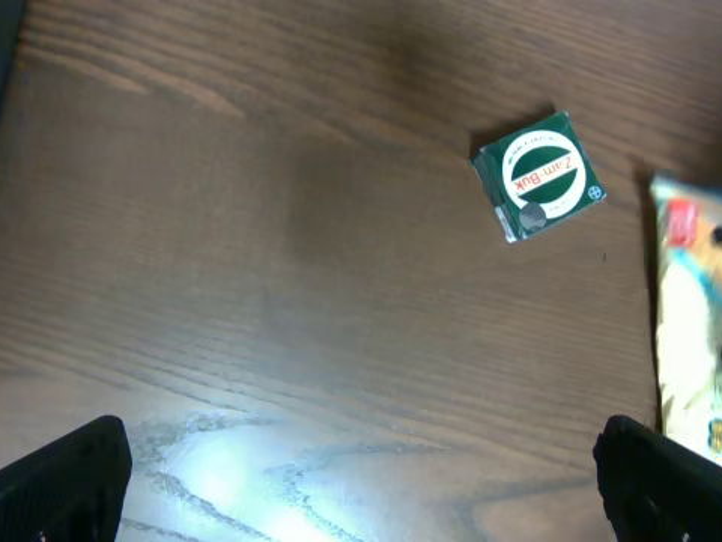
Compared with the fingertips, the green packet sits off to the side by 0.114 meters right.
